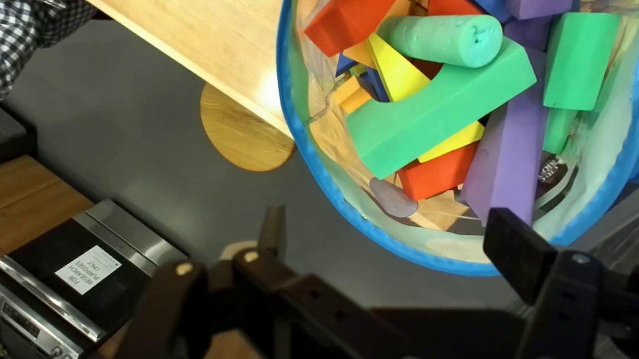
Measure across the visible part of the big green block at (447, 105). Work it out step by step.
Real span ~ 15.4 cm
Opposite edges: (356, 150), (530, 66)
Span in pixels = sqrt((530 - 356)**2 + (150 - 66)**2) = 193 px
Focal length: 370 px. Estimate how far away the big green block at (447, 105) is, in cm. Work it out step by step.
Distance from the camera = focal length * real span / span in pixels = 370 * 15.4 / 193 = 29.5 cm
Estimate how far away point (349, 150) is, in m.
0.389
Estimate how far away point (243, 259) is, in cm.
11.1
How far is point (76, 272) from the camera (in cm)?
212.8
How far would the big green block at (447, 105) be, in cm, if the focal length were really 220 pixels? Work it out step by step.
Distance from the camera = focal length * real span / span in pixels = 220 * 15.4 / 193 = 17.6 cm
